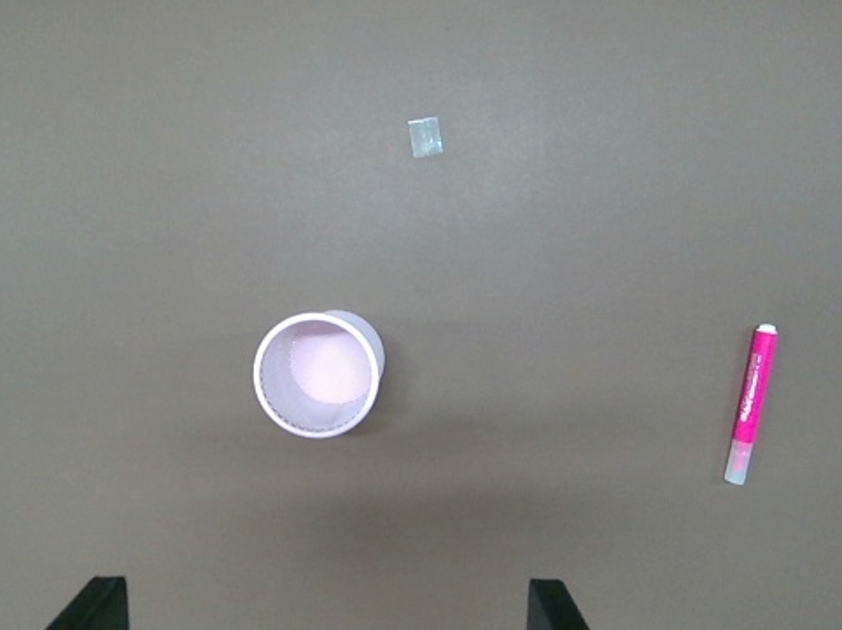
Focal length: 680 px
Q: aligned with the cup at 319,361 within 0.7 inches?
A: no
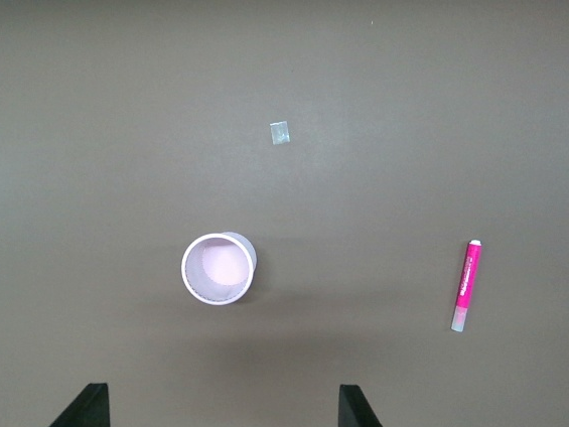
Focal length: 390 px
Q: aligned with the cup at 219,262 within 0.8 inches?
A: no
